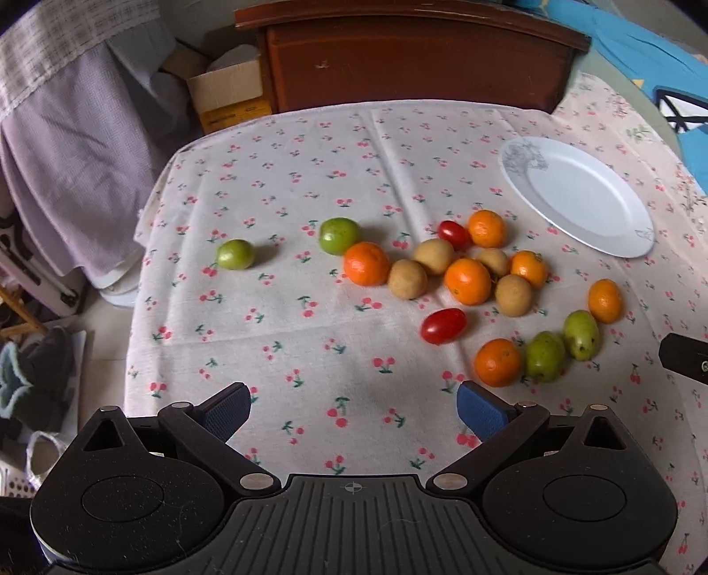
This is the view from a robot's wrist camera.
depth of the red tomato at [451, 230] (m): 0.248
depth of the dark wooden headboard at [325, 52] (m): 0.321
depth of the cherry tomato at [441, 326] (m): 0.203
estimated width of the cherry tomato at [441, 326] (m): 0.021
